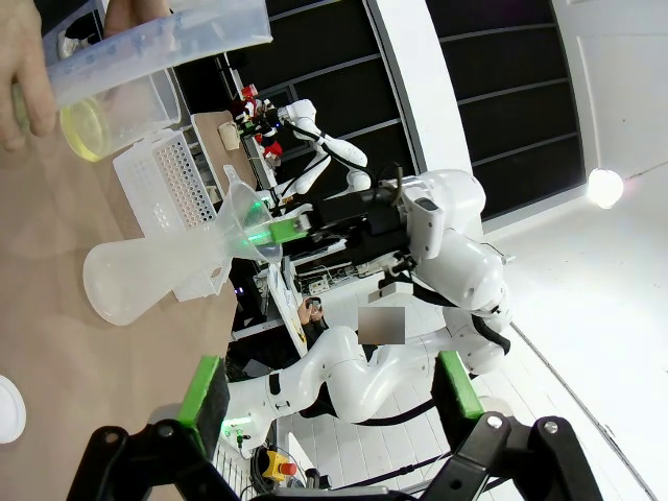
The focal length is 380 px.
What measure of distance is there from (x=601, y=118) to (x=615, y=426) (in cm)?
413.3

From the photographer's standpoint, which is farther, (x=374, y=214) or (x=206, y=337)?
(x=206, y=337)

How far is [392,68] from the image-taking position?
3913 mm

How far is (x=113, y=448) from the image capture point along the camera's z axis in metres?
0.08

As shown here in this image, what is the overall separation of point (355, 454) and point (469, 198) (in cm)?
285.8

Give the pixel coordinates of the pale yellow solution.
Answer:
(88, 127)

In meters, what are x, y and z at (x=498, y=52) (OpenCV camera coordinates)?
(2.158, -2.648, 4.055)

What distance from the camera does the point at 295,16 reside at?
362.0cm

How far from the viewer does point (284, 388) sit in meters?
0.85

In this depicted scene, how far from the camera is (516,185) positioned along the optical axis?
494.0cm

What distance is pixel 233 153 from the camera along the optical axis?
86.23 inches

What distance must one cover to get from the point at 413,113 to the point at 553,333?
280.4 centimetres

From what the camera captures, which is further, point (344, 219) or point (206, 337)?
point (206, 337)

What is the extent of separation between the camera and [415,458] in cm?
259.5

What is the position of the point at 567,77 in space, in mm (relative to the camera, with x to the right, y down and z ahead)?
(3403, -2597, 4269)

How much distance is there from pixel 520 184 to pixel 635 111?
2052mm

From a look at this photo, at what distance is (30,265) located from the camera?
0.29 metres

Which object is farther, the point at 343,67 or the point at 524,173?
the point at 524,173
